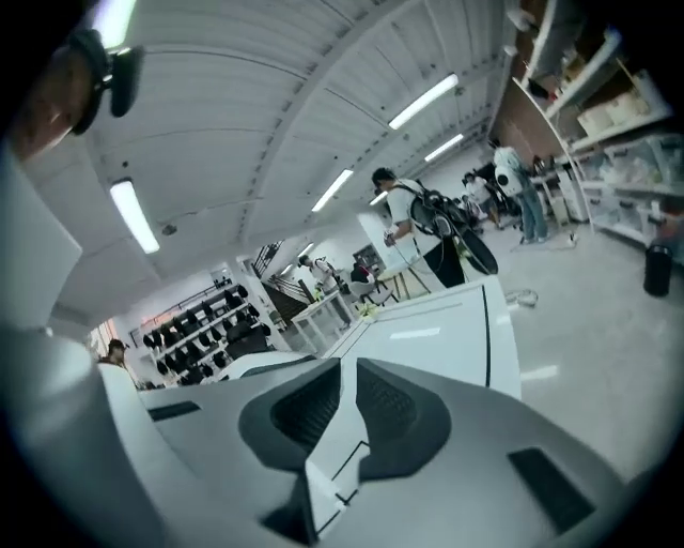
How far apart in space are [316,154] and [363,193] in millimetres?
2602

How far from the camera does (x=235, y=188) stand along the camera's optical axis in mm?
1966

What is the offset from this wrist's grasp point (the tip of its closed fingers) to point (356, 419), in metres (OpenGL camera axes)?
(0.028, -0.220, -0.151)

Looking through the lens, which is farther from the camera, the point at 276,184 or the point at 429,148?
the point at 429,148

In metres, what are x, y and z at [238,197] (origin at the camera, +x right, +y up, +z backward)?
(-1.718, 1.315, -2.169)

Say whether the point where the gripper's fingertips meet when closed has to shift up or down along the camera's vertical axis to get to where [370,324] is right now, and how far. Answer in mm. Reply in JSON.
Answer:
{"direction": "down", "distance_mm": 136}

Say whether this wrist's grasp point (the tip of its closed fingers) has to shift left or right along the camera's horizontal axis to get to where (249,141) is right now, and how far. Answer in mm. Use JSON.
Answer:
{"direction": "left", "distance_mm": 1126}

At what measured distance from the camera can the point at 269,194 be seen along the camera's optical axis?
2.580 metres

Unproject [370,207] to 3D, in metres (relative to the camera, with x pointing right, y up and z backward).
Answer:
(0.758, 2.194, -4.661)

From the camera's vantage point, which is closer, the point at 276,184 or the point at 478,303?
the point at 478,303

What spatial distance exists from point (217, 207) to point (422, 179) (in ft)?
17.723

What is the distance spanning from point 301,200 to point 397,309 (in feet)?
11.710

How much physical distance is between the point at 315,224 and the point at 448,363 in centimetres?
475.4

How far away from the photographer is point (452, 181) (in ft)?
13.018

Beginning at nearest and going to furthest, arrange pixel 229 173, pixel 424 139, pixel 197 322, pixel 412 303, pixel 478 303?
pixel 478 303
pixel 412 303
pixel 229 173
pixel 197 322
pixel 424 139

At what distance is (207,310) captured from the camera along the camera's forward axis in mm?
2241

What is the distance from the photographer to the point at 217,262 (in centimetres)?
295.6

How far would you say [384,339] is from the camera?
489 millimetres

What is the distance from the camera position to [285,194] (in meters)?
2.862

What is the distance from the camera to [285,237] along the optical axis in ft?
13.286

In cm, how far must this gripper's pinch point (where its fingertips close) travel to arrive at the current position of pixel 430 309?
47.8

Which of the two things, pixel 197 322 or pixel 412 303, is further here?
pixel 197 322

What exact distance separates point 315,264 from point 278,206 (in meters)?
1.572

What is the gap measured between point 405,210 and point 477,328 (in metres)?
1.192

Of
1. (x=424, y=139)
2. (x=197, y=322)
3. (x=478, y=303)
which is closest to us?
(x=478, y=303)

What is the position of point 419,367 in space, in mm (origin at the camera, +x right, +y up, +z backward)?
(157, -188, -301)

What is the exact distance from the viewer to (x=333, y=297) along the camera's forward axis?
9.096 feet
